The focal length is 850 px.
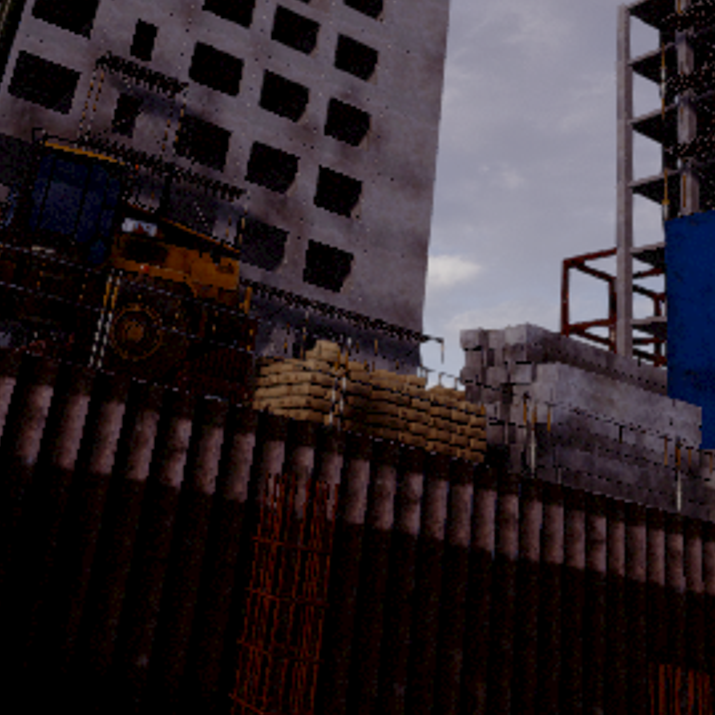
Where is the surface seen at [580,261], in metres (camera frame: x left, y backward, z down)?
(-12.72, -52.70, -5.97)

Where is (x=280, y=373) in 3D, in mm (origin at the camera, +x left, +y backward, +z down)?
(1429, -15316, 222)

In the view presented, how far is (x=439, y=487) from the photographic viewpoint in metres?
14.3

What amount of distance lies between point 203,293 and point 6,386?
16.9ft

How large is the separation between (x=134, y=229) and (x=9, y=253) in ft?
7.44

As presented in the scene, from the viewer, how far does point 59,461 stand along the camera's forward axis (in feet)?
35.3

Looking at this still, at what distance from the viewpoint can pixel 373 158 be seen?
45.0m

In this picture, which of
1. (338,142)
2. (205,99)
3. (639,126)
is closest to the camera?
(205,99)

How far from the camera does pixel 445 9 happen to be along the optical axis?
162 ft

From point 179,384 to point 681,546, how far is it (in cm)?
1638

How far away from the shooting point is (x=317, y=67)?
4325 centimetres

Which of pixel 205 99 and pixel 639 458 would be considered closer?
pixel 639 458

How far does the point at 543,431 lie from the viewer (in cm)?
1615

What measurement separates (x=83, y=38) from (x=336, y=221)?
15.5m

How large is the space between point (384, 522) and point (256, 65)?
107 feet

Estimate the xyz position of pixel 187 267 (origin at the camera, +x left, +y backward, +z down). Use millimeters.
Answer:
(3105, -15130, -1619)

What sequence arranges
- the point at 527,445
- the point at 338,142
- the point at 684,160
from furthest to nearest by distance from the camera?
the point at 684,160
the point at 338,142
the point at 527,445

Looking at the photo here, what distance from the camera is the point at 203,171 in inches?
1526

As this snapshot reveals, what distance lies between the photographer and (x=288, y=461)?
1284 cm

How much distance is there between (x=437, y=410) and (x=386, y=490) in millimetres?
2595

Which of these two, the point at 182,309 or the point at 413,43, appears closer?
the point at 182,309

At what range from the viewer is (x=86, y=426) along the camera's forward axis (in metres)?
11.0

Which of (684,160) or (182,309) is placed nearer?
(182,309)
